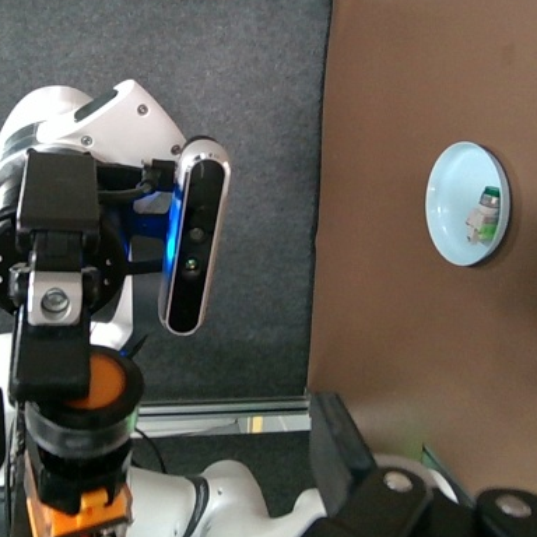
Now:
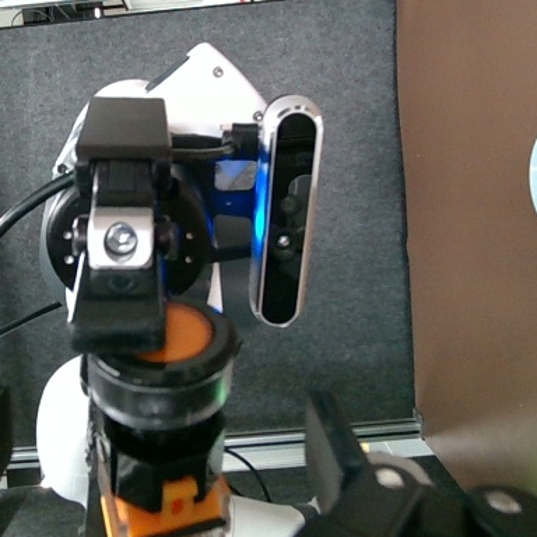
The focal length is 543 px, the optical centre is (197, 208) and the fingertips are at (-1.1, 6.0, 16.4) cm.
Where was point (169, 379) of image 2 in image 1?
[91, 423]
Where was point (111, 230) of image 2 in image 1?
[47, 293]
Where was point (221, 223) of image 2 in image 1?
[137, 242]
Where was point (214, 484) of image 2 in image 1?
[121, 491]
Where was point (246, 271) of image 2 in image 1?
[157, 283]
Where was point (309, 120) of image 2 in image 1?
[218, 166]
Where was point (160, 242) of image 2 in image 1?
[86, 298]
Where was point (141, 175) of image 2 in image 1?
[74, 244]
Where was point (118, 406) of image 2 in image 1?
[48, 440]
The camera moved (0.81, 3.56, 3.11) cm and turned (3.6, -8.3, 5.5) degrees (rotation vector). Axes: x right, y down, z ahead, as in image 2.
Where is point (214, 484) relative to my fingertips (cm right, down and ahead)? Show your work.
In image 1: (121, 491)
Lens distortion: small
With the camera's turn undone = (121, 491) rotated by (-3.6, 8.3, -5.5) degrees = (229, 536)
Disparity in y = 536 − 484 = 52 px
Pixels from centre = 536 − 208 = 328 px
Depth = (focal length × move down − pixels from centre × move ahead) ÷ disparity = (543 × 3.56 − 328 × 3.11) ÷ 52 = (1933.08 − 1020.08) ÷ 52 = 913 ÷ 52 = 17.6 cm
Right of the camera = (x − centre x) × depth ÷ focal length = (214 − 197) × 17.6 ÷ 543 = 0.6 cm
Down from the camera = (y − centre y) × depth ÷ focal length = (484 − 208) × 17.6 ÷ 543 = 8.9 cm
From the fingertips = (right, down, depth) − fingertips = (0.6, 8.9, 17.6) − (-1.1, 6.0, 16.4) = (1.7, 2.9, 1.2) cm
Would closing now pinch that exact spot? no
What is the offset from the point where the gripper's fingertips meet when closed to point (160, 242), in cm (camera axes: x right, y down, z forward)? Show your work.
In image 1: (86, 298)
Lens distortion: small
With the camera's turn undone = (86, 298) rotated by (-3.6, 8.3, -5.5) degrees = (176, 338)
Disparity in y = 338 − 242 = 96 px
Pixels from centre = 338 − 208 = 130 px
Depth = (focal length × move down − pixels from centre × move ahead) ÷ disparity = (543 × 3.56 − 130 × 3.11) ÷ 96 = (1933.08 − 404.3) ÷ 96 = 1528.78 ÷ 96 = 15.9 cm
Right of the camera = (x − centre x) × depth ÷ focal length = (160 − 197) × 15.9 ÷ 543 = -1.1 cm
Down from the camera = (y − centre y) × depth ÷ focal length = (242 − 208) × 15.9 ÷ 543 = 1.0 cm
From the fingertips = (right, down, depth) − fingertips = (-1.1, 1.0, 15.9) − (-1.1, 6.0, 16.4) = (0.0, -5.0, -0.5) cm
Would closing now pinch that exact spot? no
